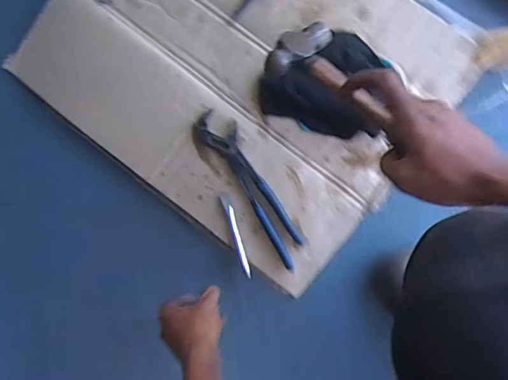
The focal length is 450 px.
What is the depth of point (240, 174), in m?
0.662
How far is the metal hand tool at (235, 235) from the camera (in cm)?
67.5
